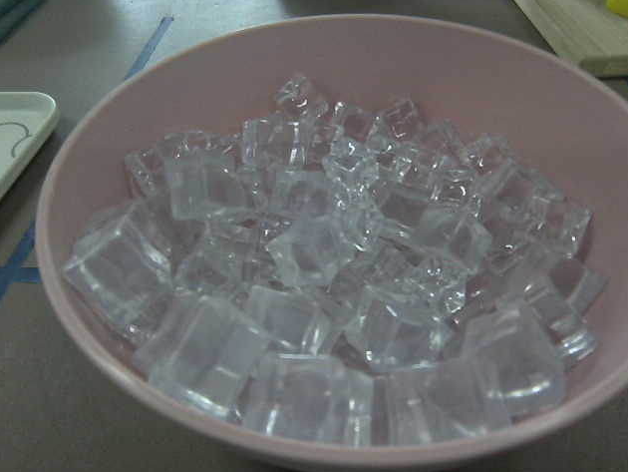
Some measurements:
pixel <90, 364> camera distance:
21 cm
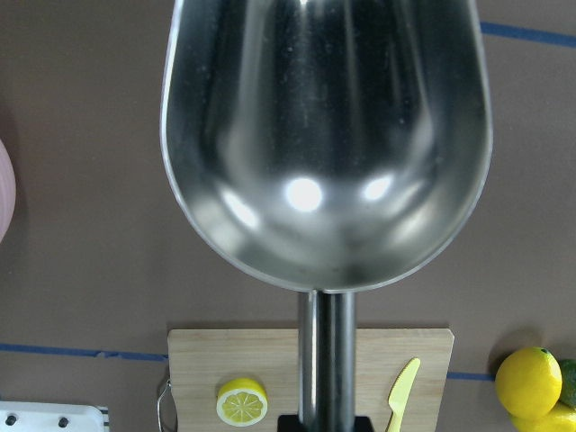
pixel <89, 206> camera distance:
42 cm
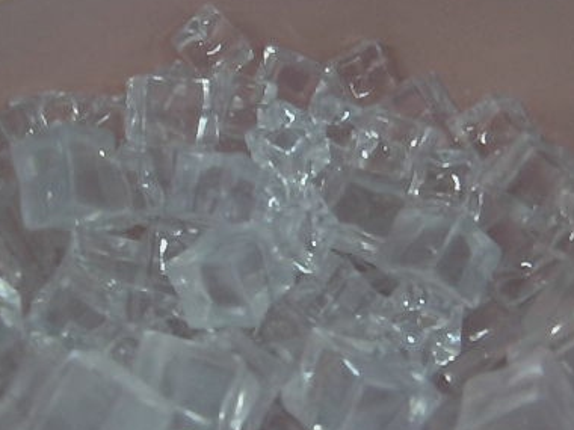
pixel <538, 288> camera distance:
18 cm
